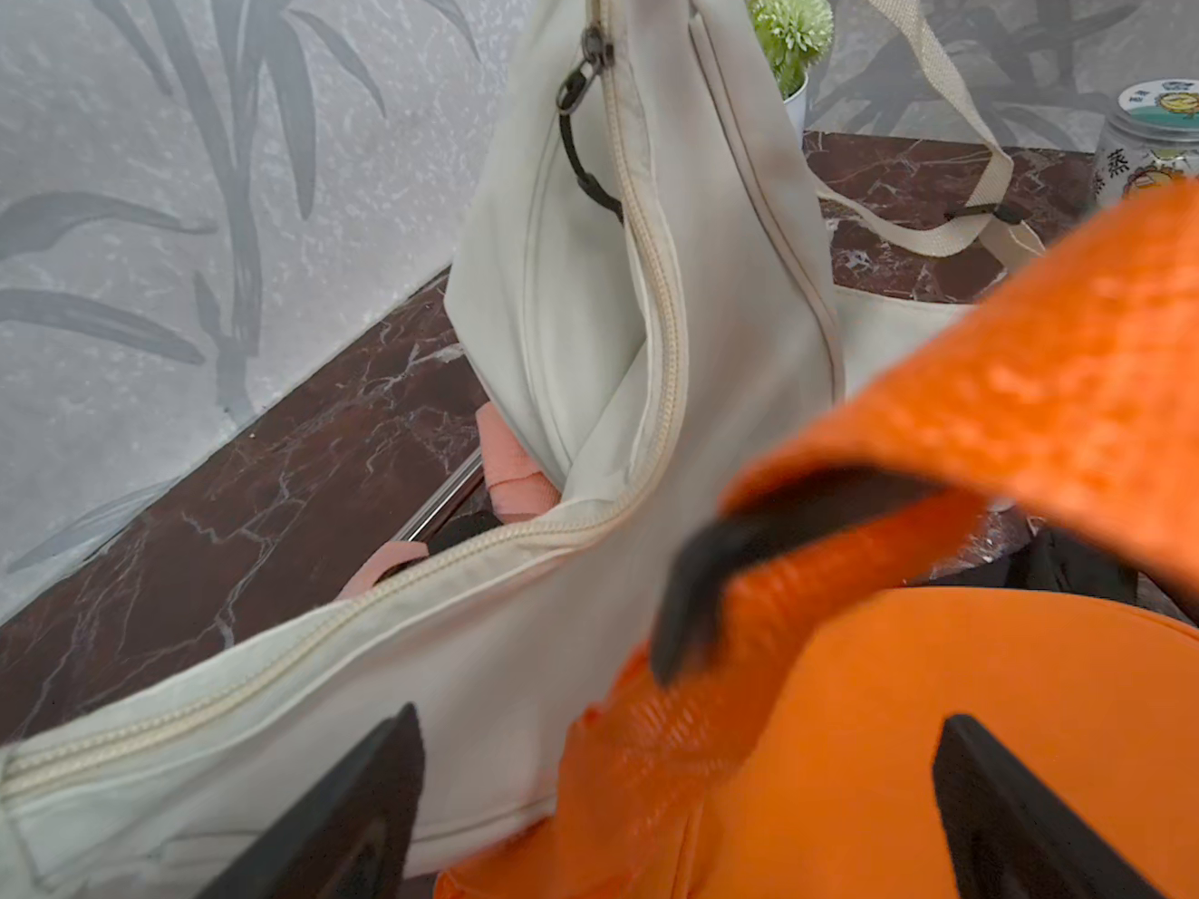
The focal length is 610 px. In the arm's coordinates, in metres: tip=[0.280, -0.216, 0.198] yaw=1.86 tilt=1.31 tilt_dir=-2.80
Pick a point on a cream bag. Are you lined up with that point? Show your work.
Cream bag: at (612, 310)
Where the gripper would land if lowered vertically: below the image
Error right in the image ≈ -0.022 m
Error up in the image ≈ 0.126 m
Image right, in the arm's axes = (cos(yaw), sin(yaw)) = (cos(1.86), sin(1.86)) = (-0.285, 0.958)
Image up, in the arm's axes = (-sin(yaw), cos(yaw)) = (-0.958, -0.285)
Move = error right × image right + error up × image up = -0.022 × (-0.285, 0.958) + 0.126 × (-0.958, -0.285) = (-0.114, -0.057) m
Target = tip + move = (0.280, -0.216) + (-0.114, -0.057) = (0.166, -0.273) m
Length of the move = √((-0.114)² + (-0.057)²) = 0.127 m
Lined up (within 0.02 m)? 0.127 ≥ 0.02, so no
